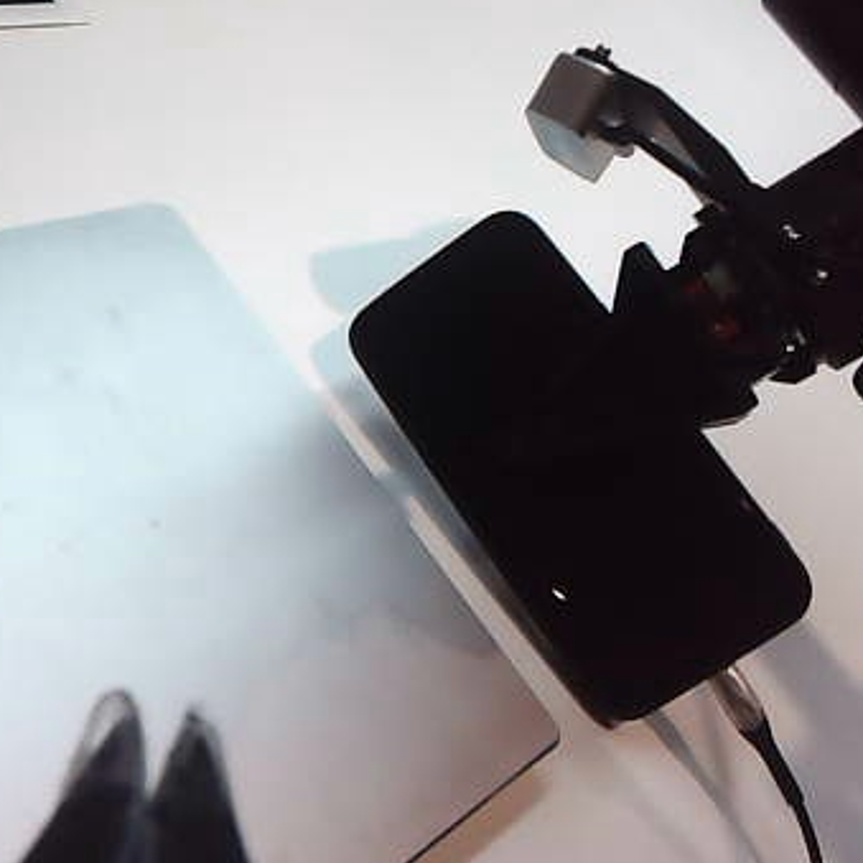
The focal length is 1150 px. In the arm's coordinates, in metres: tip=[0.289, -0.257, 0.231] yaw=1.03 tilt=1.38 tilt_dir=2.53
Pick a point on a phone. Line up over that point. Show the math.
Phone: pixel (579, 459)
Going straight down, the gripper lands: below the picture
Offset right in the picture ~ 0.176 m
Offset up in the picture ~ 0.210 m
Picture right, in the arm's axes = (cos(yaw), sin(yaw)) = (cos(1.03), sin(1.03)) = (0.515, 0.857)
Picture up, in the arm's axes = (-sin(yaw), cos(yaw)) = (-0.857, 0.515)
Move = offset right * picture right + offset up * picture up = 0.176 * (0.515, 0.857) + 0.210 * (-0.857, 0.515) = (-0.089, 0.259) m
New position = tip + move = (0.289, -0.257) + (-0.089, 0.259) = (0.200, 0.002) m
Distance to move = sqrt((-0.089)**2 + 0.259**2) = 0.274 m
Lined up already (within 0.02 m)? 0.274 >= 0.02, so no
